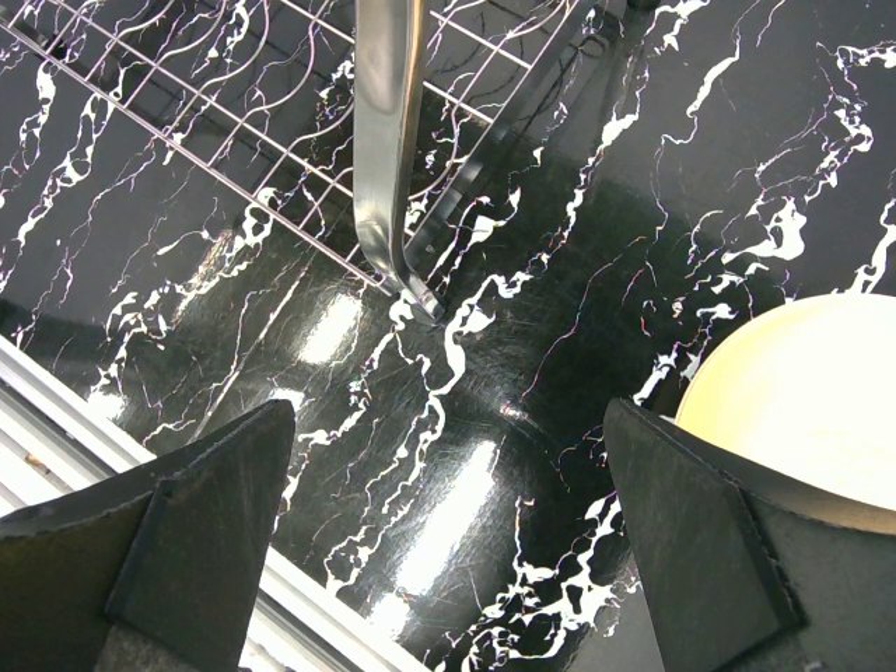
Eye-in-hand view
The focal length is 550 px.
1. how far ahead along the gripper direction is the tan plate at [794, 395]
Approximately 9.8 cm.
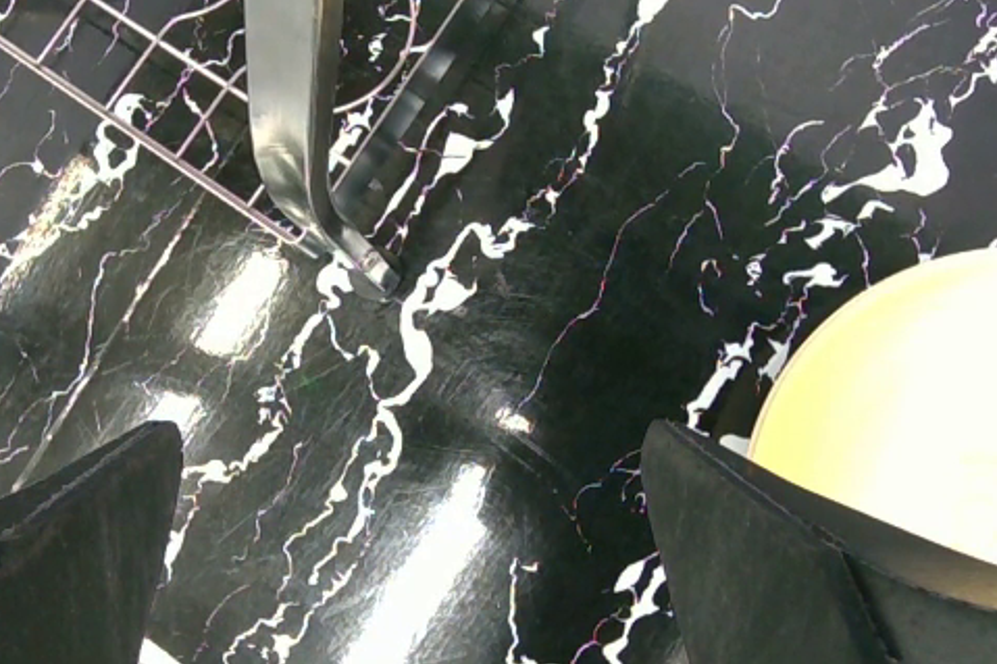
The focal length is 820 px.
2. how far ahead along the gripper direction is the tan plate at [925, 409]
Approximately 9.6 cm.
